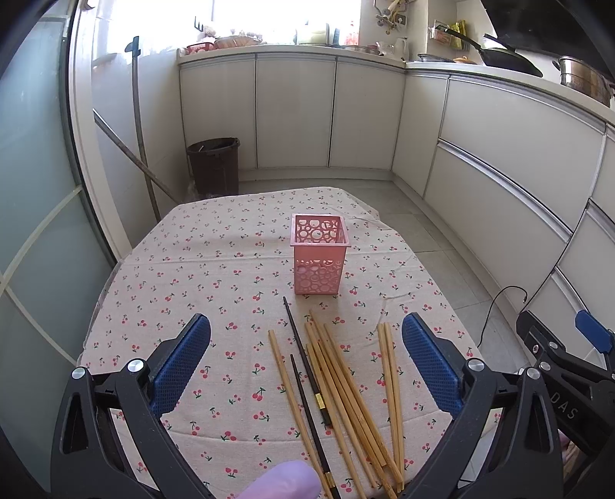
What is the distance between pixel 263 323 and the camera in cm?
31.9

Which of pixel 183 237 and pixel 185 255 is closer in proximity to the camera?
pixel 185 255

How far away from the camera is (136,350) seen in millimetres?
254

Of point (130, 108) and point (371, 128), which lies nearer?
point (130, 108)

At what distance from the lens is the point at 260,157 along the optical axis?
1208mm

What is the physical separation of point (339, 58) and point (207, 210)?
102.6cm

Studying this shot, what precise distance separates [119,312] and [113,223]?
0.744 feet

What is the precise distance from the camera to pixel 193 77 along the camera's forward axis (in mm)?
849

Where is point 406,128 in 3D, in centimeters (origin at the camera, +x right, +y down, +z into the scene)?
(54.6, -67.8, 110.1)

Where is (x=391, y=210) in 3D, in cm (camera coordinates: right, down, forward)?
(42.7, -20.5, 113.2)

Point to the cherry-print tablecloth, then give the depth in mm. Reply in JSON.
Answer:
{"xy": [215, 276], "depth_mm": 384}

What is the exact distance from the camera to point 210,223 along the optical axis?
50.0 cm

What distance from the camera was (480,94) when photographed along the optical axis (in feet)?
1.76

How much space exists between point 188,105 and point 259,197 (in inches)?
33.76

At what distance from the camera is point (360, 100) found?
1.06 meters

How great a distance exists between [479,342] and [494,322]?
0.13 metres

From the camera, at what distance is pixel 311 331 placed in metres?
0.31

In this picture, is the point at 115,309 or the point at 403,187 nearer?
the point at 115,309
